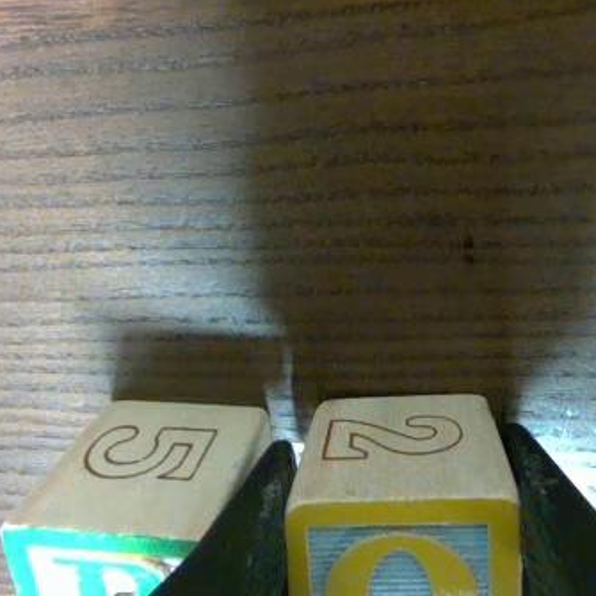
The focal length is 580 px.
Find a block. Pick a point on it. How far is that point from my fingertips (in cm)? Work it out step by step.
Where the fingertips would meet: at (381, 485), depth ≈ 9.5 cm
Block: at (401, 513), depth ≈ 7.3 cm
Forward = object depth − fingertip depth = 7.3 − 9.5 = -2.2 cm
Right of the fingertips ≈ 0.3 cm
Down from the fingertips ≈ -0.4 cm
Straight-line distance = √(forward² + right² + down²) = √((-2.2)² + 0.3² + (-0.4)²) = 2.3 cm
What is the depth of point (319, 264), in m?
0.09
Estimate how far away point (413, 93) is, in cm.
8.3
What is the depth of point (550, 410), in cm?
10.0
